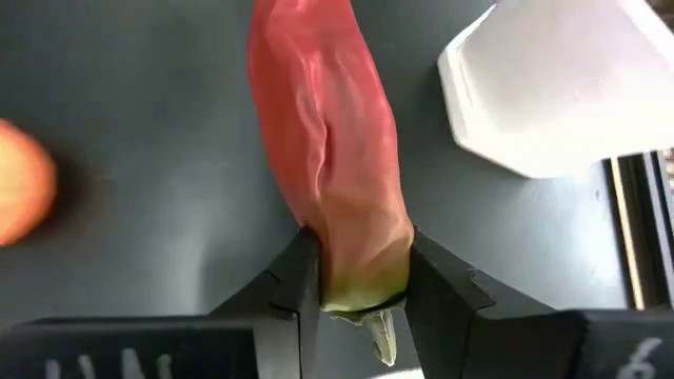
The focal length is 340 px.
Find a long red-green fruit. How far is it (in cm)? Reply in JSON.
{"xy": [323, 108], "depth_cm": 9.7}
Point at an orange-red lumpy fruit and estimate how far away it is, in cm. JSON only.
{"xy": [26, 166], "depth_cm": 17.1}
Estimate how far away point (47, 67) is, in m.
0.202
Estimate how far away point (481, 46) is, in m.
0.191
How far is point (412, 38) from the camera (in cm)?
24.9
